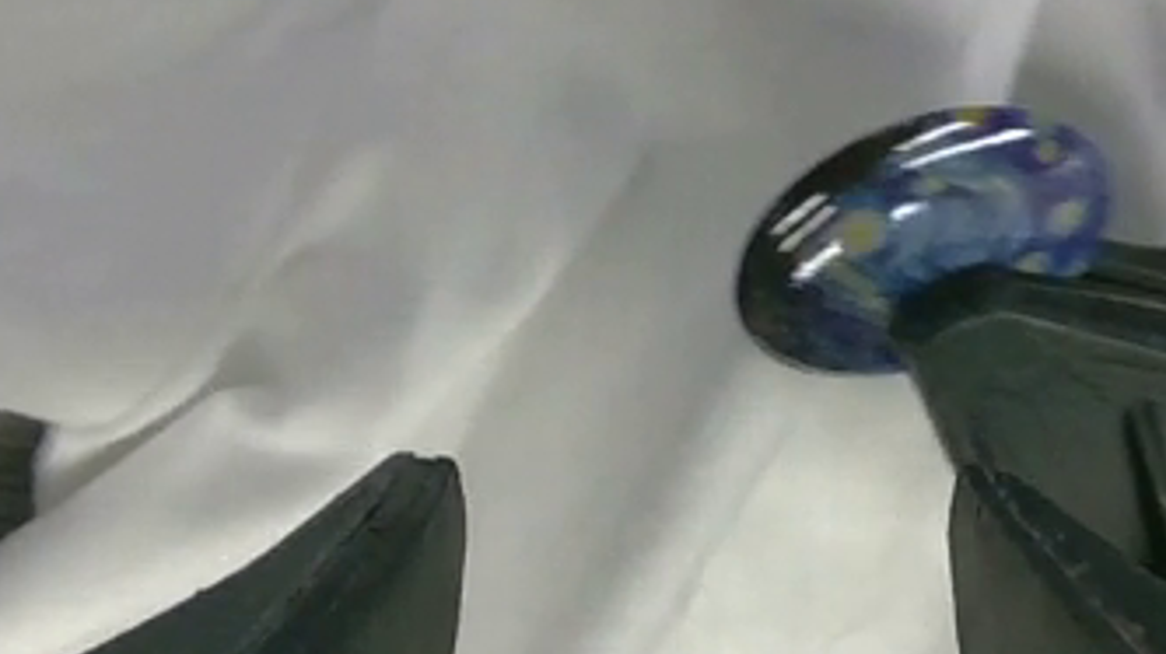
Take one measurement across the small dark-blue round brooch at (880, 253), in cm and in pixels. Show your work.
True size ≈ 4.3 cm
Endpoints: (744, 327), (1086, 143)
Size in pixels = √((1086 − 744)² + (327 − 143)²) = 388 px
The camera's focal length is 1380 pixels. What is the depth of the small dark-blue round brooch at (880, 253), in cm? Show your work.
Distance from the camera = focal length × true size ÷ size in pixels = 1380 × 4.3 ÷ 388 = 15.3 cm
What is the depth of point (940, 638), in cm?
31.1
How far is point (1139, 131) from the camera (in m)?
0.258
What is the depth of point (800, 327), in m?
0.158
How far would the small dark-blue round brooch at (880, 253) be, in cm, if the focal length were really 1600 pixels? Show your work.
Distance from the camera = focal length × true size ÷ size in pixels = 1600 × 4.3 ÷ 388 = 17.7 cm
